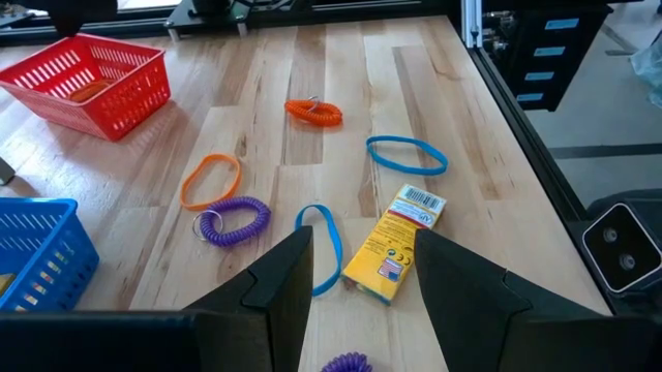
Wiping the photo from its right edge toward its left edge, which gets reached sooner, the purple coil @ (223, 239) or the orange coil @ (325, 117)?
Answer: the orange coil
If a bug swapped left and right in a detector, which object would it wrongly call the right one, the purple coil @ (223, 239) or the orange coil @ (325, 117)?
Answer: the purple coil
